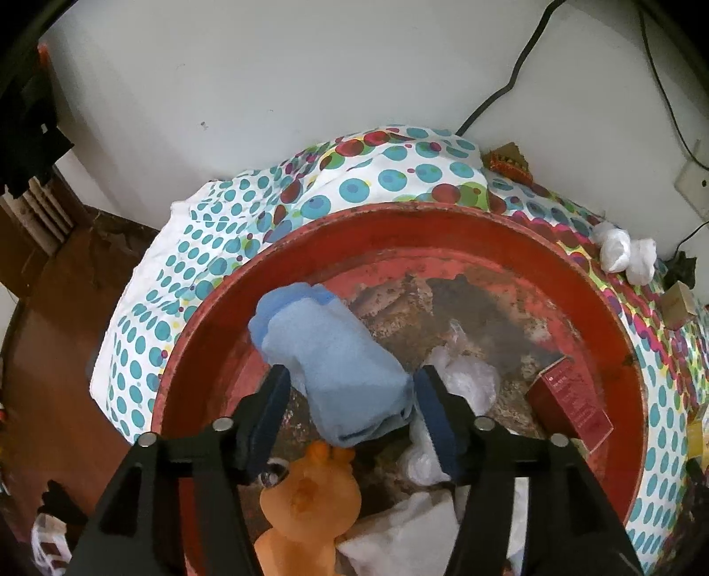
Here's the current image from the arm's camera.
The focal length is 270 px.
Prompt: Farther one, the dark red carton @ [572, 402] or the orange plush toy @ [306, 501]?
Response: the dark red carton

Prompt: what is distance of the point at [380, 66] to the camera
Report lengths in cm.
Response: 22.2 centimetres

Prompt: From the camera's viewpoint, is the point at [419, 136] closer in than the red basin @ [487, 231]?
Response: no

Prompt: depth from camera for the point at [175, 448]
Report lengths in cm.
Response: 6.2 centimetres

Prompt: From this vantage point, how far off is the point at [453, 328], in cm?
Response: 17.5 centimetres

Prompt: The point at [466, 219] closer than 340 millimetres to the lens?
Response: yes

